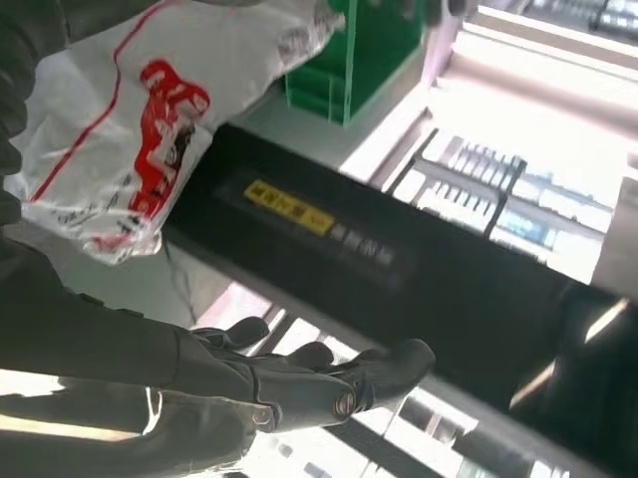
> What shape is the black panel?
It is a long, flat rectangle.
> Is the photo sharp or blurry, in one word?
Blurry
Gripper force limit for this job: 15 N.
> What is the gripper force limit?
The gripper force limit is 15 N.
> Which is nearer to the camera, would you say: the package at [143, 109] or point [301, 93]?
the package at [143, 109]
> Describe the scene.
A dark robotic hand is in the foreground, near a white plastic package with red printing. Behind it is a long black panel with yellow and white lettering, and a green object is near the top. The background is a bright indoor space seen at a tilt.
